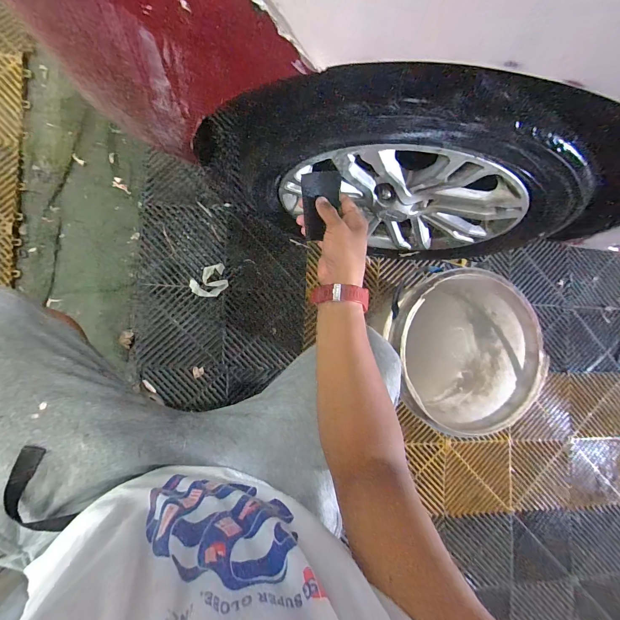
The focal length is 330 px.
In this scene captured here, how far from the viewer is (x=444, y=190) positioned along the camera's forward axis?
50.1 centimetres

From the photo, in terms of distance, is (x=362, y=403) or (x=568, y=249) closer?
(x=362, y=403)

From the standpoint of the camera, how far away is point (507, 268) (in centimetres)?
93.6

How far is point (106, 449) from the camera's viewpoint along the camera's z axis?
43.4 cm

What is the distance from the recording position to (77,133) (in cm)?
77.2

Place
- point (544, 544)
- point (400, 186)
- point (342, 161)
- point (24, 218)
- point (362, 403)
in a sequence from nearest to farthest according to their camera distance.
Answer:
1. point (362, 403)
2. point (342, 161)
3. point (400, 186)
4. point (24, 218)
5. point (544, 544)

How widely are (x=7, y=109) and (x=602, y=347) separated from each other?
66.49 inches

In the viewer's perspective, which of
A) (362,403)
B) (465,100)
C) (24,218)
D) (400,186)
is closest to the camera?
(465,100)

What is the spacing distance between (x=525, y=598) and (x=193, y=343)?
111.9 centimetres

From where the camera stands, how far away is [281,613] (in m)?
0.25

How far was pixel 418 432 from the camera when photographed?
0.88 m

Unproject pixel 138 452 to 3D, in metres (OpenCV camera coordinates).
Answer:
(-0.232, 0.192, 0.441)

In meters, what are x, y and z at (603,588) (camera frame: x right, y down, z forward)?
(0.816, 0.774, 0.907)

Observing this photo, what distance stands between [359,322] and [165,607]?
0.32 meters

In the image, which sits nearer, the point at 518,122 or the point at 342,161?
the point at 518,122

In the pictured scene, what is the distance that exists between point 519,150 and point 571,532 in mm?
1108

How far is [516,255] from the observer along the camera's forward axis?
3.036 ft

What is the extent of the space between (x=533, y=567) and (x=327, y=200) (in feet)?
3.67

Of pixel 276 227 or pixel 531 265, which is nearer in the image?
pixel 276 227

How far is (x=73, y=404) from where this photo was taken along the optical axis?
0.44 m

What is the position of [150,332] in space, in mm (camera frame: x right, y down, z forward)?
(-386, 54, 788)

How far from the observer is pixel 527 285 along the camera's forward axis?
38.28 inches

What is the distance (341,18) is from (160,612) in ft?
1.43
